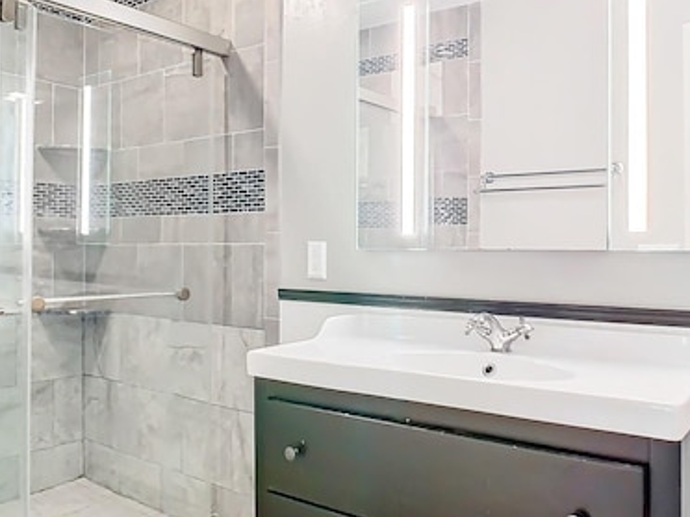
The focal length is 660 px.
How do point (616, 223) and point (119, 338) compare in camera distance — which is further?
point (119, 338)

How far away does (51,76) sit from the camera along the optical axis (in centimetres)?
215

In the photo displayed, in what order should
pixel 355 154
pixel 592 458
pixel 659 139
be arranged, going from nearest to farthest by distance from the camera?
pixel 592 458
pixel 659 139
pixel 355 154

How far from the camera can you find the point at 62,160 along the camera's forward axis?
89.3 inches

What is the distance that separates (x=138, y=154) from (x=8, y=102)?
48 centimetres

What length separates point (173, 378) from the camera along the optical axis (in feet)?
8.09

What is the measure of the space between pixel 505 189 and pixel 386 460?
0.75 m

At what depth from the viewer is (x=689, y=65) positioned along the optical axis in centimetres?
141

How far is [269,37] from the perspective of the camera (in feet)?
7.39

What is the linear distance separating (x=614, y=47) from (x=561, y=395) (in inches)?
33.9

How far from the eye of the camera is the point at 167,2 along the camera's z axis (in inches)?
103

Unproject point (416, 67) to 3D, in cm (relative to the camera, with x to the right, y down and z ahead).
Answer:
(21, -54, 188)

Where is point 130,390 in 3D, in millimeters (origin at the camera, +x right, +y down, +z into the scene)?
(-795, 491, 2544)

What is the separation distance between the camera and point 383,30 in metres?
1.94

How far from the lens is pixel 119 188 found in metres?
2.44

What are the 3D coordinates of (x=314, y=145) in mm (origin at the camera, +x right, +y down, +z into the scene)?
(-94, -361, 2124)

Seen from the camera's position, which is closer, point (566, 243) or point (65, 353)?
point (566, 243)

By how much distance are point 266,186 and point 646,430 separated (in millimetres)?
1518

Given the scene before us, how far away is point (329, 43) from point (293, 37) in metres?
0.16

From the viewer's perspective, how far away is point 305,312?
2147 millimetres

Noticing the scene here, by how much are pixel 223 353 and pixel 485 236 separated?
1112 millimetres

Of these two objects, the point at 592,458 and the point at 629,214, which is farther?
the point at 629,214

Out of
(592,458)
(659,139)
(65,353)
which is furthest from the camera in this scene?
(65,353)
